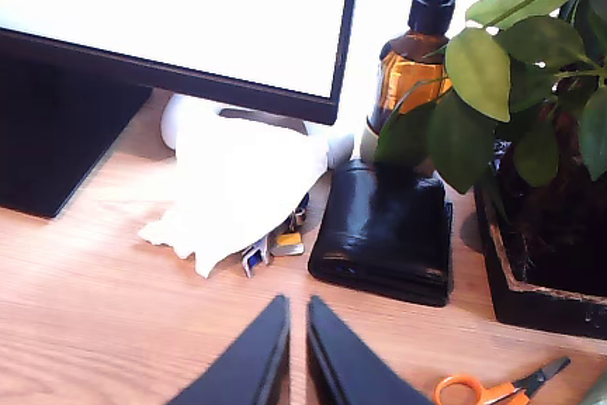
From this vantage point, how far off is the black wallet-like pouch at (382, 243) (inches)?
~17.0 inches

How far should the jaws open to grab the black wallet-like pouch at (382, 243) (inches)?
~3.5 inches

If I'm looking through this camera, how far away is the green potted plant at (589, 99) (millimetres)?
~301 millimetres

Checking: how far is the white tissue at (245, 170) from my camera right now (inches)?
~17.6 inches

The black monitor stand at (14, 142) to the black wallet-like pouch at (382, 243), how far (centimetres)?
~30.4 centimetres

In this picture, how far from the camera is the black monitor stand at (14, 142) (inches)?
~20.3 inches

